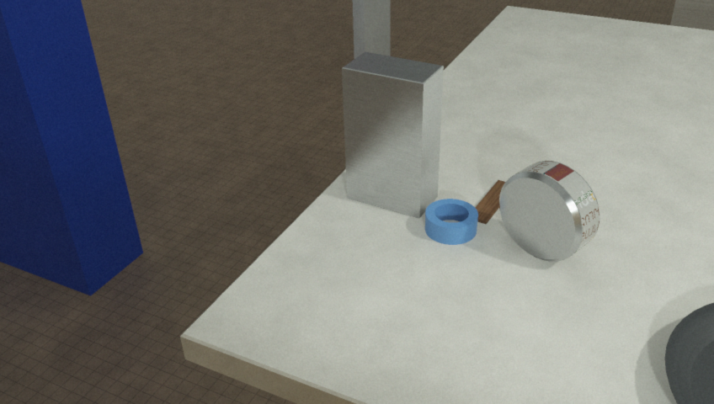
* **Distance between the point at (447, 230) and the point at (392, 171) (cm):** 8.0
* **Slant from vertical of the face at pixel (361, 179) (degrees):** 0
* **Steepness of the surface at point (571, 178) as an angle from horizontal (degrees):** 21
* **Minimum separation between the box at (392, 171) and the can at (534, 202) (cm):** 7.5
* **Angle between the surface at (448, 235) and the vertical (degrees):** 0
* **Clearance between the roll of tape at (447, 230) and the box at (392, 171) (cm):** 0.9
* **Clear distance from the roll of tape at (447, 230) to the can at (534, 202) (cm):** 2.2
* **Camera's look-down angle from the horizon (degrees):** 33
